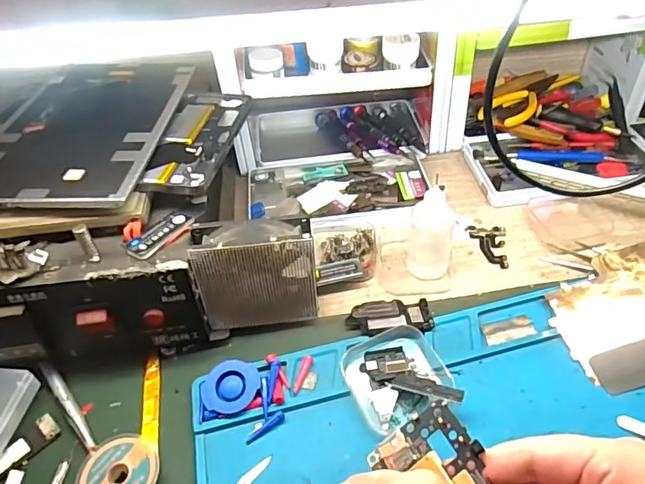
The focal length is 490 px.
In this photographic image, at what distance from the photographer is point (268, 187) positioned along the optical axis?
0.508 m

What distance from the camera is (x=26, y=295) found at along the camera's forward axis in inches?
12.49

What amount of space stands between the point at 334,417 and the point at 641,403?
7.92 inches

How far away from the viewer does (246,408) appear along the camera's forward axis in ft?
1.071

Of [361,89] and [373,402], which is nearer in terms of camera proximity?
[373,402]

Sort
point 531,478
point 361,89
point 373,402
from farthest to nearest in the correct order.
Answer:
point 361,89
point 373,402
point 531,478

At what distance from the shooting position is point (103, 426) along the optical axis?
13.26 inches

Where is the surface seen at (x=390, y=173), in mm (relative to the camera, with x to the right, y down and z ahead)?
(70, -71, 507)

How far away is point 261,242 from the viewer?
1.064 ft

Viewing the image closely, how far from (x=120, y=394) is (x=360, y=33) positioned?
0.368m

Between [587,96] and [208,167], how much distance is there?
47.4 centimetres

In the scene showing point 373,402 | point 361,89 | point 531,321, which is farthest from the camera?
point 361,89

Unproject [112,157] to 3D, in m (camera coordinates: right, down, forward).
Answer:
(-0.145, -0.059, 0.354)

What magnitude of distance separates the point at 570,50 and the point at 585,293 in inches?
13.81

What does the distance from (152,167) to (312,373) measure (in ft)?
0.589

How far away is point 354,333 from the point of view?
370mm

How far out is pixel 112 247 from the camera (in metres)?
0.333

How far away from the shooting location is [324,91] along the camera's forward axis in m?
0.474

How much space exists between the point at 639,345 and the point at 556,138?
24.8 cm

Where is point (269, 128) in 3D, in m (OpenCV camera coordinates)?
(-0.062, -0.136, 0.594)

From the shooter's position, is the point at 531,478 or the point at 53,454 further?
the point at 53,454

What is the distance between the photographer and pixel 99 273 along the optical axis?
31.4 centimetres

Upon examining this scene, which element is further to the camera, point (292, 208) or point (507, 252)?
point (292, 208)
